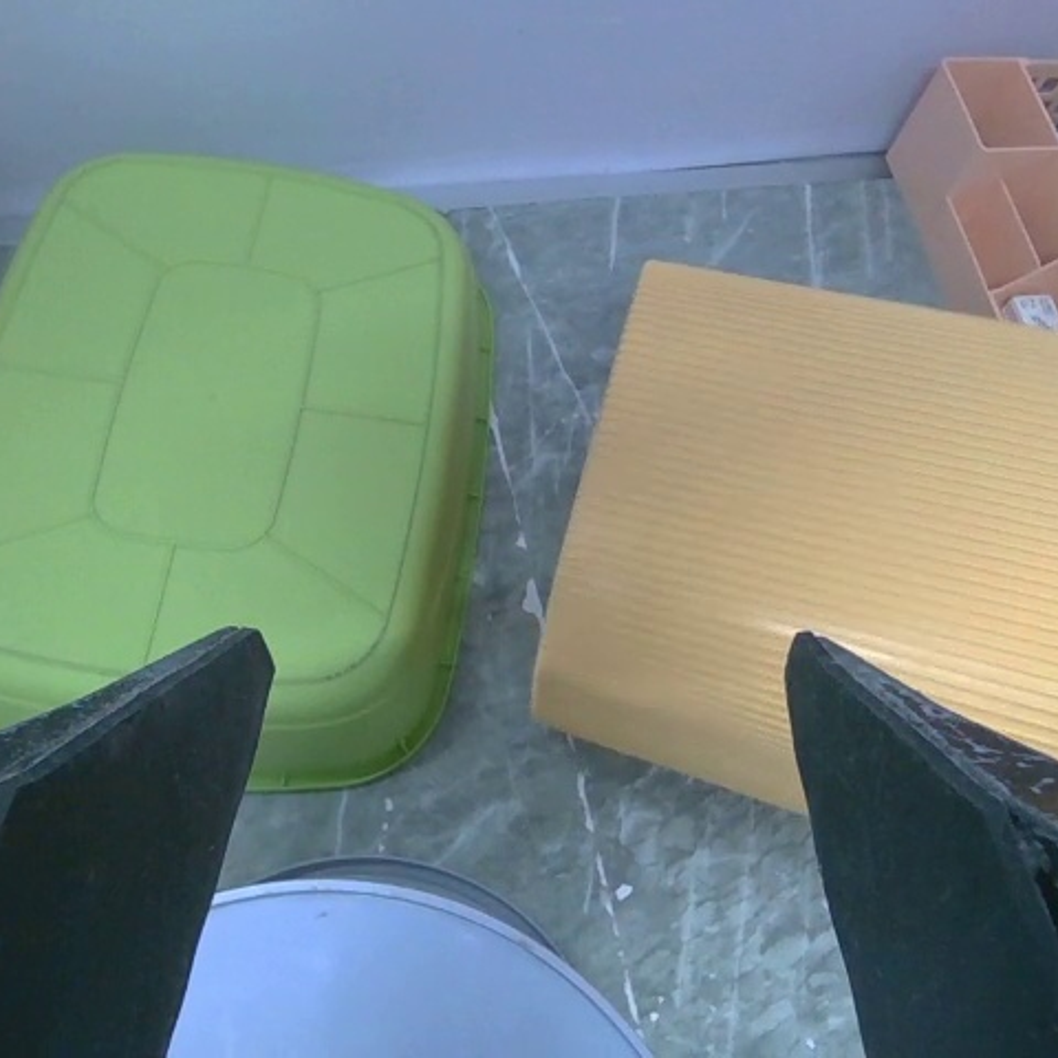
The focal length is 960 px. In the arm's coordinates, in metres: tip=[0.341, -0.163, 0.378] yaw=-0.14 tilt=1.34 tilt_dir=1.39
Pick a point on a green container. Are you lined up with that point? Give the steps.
Green container: at (210, 457)
Where the gripper would land if it went straight down: (437, 883)
Offset right in the image ≈ -0.125 m
Offset up in the image ≈ 0.185 m
Image right, in the arm's axes = (cos(yaw), sin(yaw)) = (cos(-0.14), sin(-0.14)) = (0.990, -0.140)
Image up, in the arm's axes = (-sin(yaw), cos(yaw)) = (0.140, 0.990)
Move = offset right * image right + offset up * image up = -0.125 * (0.990, -0.140) + 0.185 * (0.140, 0.990) = (-0.098, 0.201) m
New position = tip + move = (0.341, -0.163) + (-0.098, 0.201) = (0.243, 0.038) m
Length of the move = sqrt((-0.098)^2 + 0.201^2) = 0.224 m
Lined up (within 0.02 m)? 0.224 >= 0.02, so no
